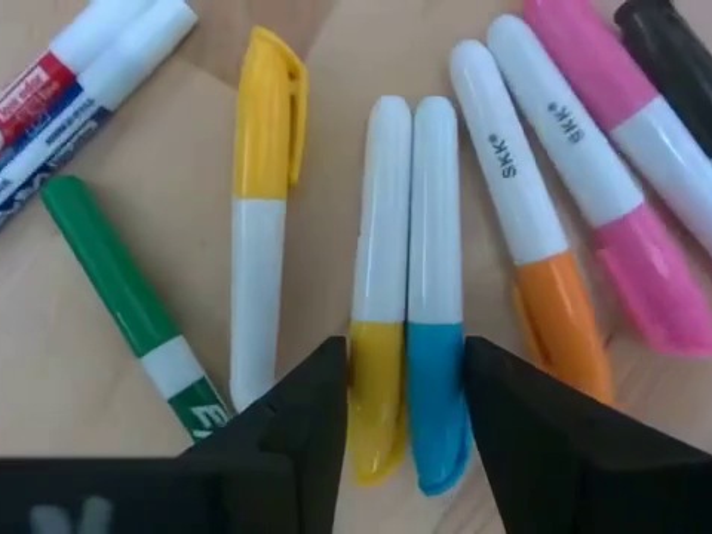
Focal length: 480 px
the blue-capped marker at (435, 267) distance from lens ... 102 millimeters
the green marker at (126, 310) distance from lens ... 112 millimeters
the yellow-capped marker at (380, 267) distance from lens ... 104 millimeters
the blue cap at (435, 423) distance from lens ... 101 millimeters
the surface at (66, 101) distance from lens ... 110 millimeters
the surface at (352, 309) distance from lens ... 107 millimeters
